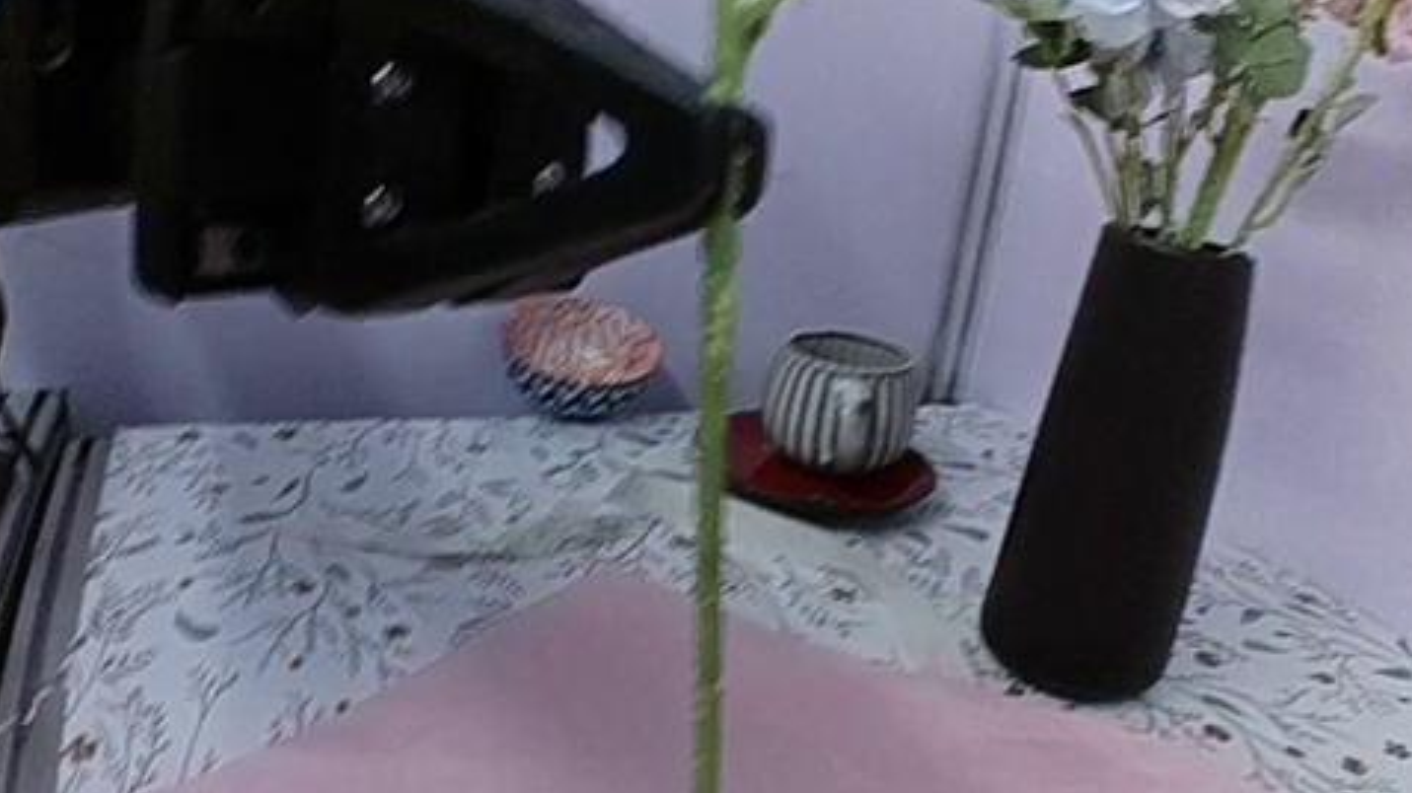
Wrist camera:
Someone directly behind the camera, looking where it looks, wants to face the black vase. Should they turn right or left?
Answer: Right.
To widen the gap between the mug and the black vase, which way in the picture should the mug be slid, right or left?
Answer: Left.
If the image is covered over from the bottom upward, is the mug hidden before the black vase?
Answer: No.
